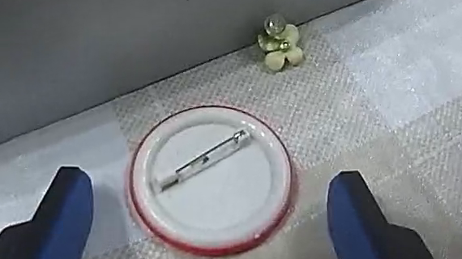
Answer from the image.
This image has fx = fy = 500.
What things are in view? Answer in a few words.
Pin-back badge, flower-shaped item with bead, checked cloth, grey surface, gripper fingers

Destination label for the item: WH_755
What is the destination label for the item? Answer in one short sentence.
The destination label is WH_755.

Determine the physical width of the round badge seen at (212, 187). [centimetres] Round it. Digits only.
4

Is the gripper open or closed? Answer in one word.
Open

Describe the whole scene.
A round white pin-back button with a red rim lies face down on a checked cloth in pale and beige tones, with its metal pin showing. Behind it is a small pale flower-shaped item with a clear, shiny bead, next to a plain grey surface. Two dark blue and black gripper fingers reach in from the lower left and right.

